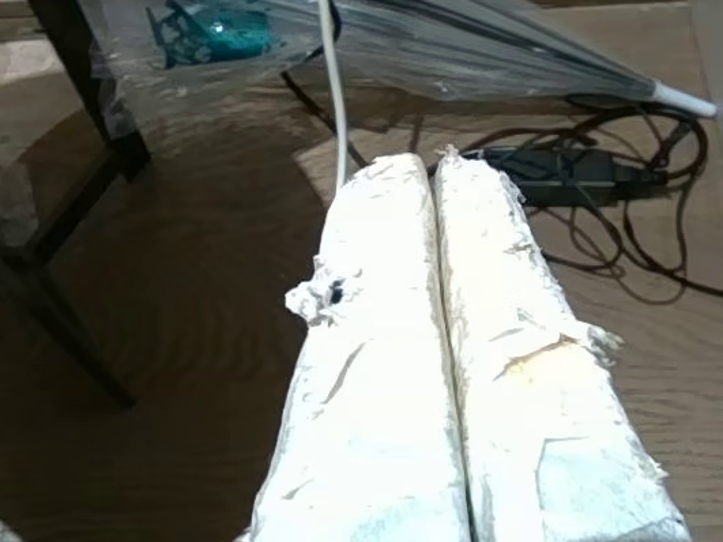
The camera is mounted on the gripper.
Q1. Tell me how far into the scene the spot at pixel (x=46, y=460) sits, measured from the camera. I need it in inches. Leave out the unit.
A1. 27.6

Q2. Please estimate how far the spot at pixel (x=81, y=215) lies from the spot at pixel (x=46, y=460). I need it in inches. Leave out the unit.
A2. 8.3

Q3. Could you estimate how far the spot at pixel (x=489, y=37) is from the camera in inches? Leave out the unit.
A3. 29.9

